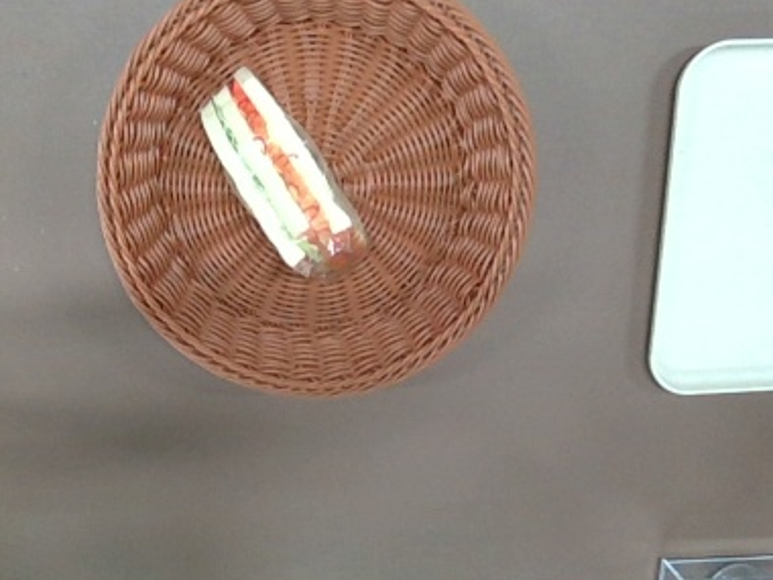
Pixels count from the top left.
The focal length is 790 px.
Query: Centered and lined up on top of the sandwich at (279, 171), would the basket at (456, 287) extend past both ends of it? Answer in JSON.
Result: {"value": "yes"}
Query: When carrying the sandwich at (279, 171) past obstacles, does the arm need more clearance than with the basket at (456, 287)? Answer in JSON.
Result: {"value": "no"}
